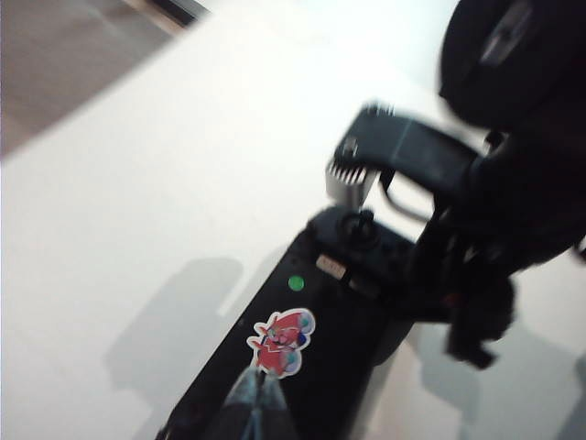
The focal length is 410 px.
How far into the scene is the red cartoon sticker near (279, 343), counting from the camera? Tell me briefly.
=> Looks like 23.7 centimeters.
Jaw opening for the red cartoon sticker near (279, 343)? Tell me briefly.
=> 3.0 centimeters or so.
